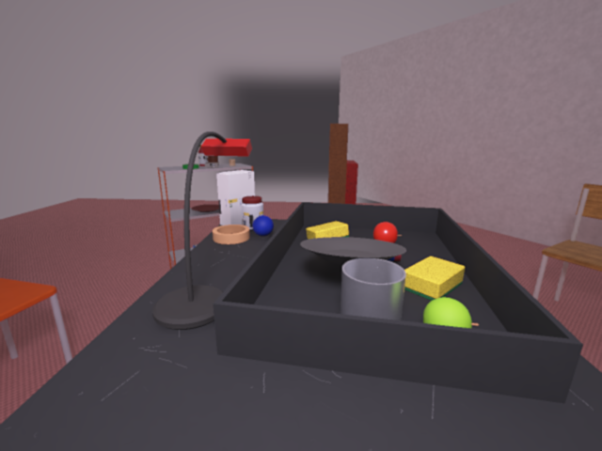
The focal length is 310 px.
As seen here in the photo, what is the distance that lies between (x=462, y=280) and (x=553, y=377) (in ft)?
0.877

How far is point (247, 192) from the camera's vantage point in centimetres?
95.6

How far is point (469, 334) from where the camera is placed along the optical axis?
0.332m

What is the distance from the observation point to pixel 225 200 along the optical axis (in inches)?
36.43

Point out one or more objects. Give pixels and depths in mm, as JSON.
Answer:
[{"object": "plate", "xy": [352, 248], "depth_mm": 641}, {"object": "jar", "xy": [251, 209], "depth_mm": 891}, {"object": "box", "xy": [233, 194], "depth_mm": 918}]

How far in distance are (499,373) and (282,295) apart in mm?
327

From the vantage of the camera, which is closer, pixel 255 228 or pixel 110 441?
pixel 110 441

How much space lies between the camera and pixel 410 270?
1.849 feet

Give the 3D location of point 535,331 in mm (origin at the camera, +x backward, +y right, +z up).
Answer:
(-381, 288, -130)

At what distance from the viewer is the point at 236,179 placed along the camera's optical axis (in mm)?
915

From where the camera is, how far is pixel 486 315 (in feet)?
1.607

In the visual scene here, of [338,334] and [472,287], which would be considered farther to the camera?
[472,287]

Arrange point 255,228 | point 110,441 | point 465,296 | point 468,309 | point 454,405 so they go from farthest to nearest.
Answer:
point 255,228 > point 465,296 > point 468,309 > point 454,405 > point 110,441

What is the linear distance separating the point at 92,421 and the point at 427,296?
19.19 inches

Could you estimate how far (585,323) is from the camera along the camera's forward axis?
1980mm

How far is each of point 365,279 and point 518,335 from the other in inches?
8.42

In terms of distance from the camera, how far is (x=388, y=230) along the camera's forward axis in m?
0.747

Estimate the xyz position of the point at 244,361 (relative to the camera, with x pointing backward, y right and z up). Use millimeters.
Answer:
(-393, -72, -172)
